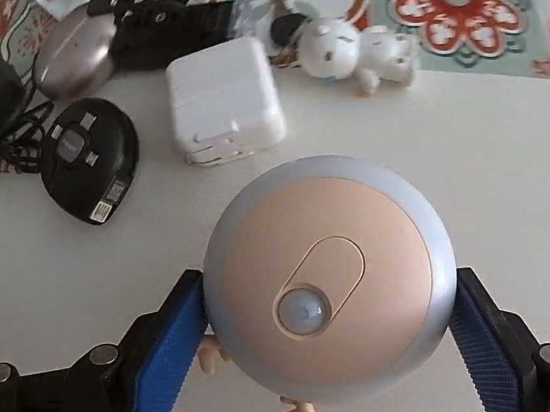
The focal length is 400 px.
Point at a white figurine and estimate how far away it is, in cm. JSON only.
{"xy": [334, 49], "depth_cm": 15.6}
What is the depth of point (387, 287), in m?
0.09
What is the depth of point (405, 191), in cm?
10.4
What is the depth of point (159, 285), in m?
0.16
